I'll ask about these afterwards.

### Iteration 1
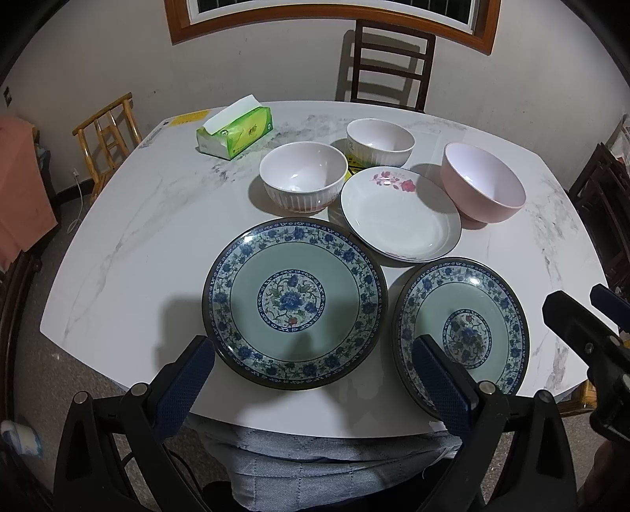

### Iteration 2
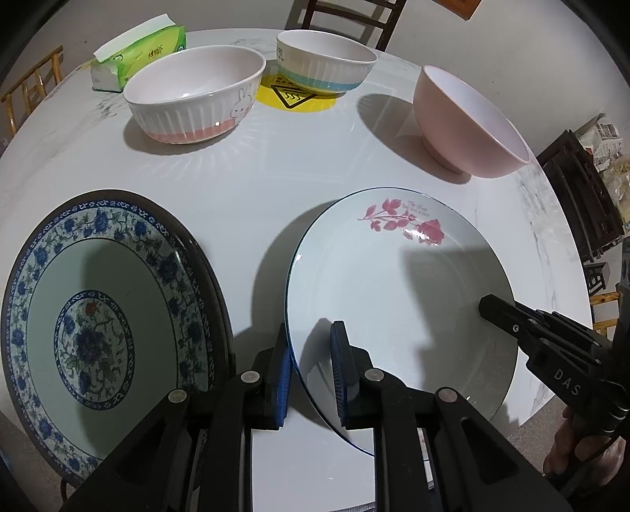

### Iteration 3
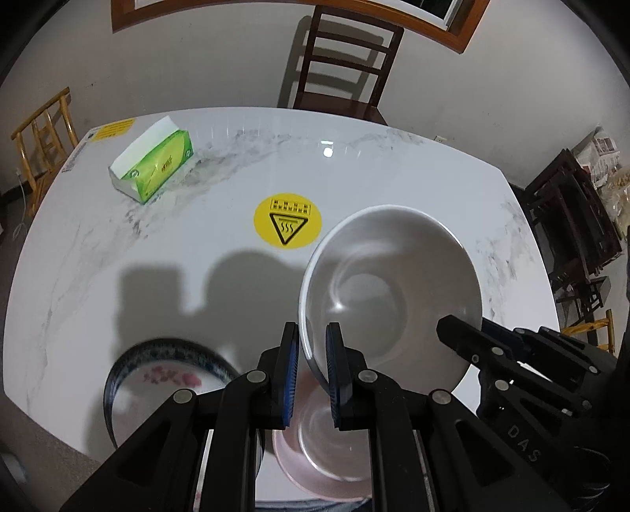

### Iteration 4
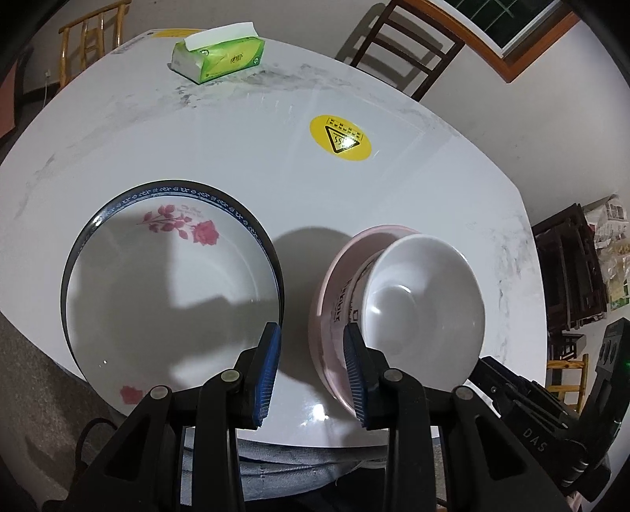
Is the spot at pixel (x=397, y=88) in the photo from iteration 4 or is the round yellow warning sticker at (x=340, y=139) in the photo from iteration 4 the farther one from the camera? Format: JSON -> {"value": "spot at pixel (x=397, y=88) in the photo from iteration 4"}
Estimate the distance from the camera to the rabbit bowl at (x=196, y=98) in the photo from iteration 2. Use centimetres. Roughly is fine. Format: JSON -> {"value_cm": 11}
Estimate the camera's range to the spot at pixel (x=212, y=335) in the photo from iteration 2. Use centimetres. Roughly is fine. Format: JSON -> {"value_cm": 10}
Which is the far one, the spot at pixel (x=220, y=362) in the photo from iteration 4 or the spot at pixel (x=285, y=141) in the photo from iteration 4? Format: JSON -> {"value": "spot at pixel (x=285, y=141) in the photo from iteration 4"}
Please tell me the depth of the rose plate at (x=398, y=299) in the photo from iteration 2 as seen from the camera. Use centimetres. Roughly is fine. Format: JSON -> {"value_cm": 15}
